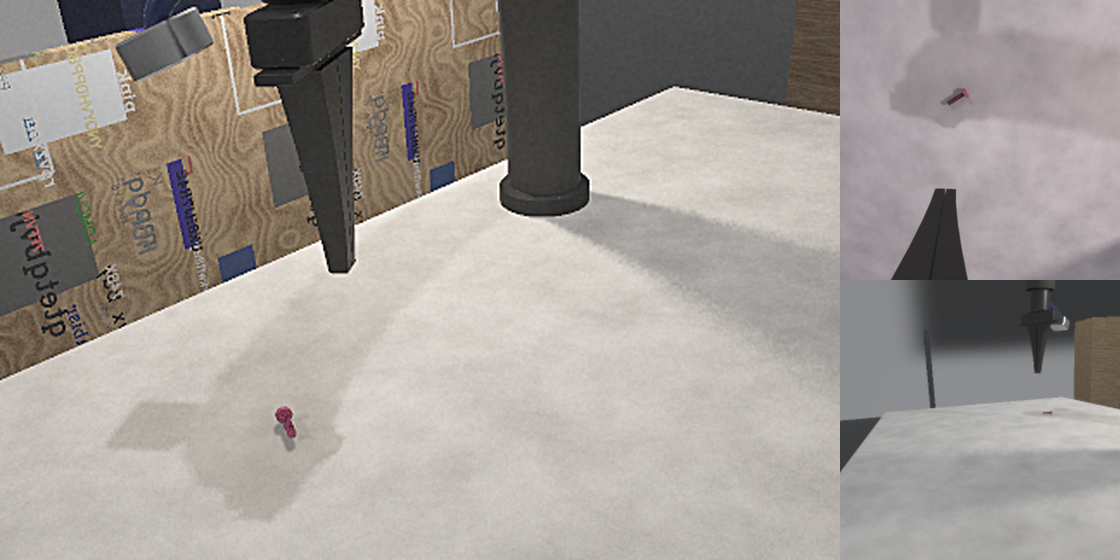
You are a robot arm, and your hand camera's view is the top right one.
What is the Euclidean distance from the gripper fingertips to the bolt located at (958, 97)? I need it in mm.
About 127 millimetres.
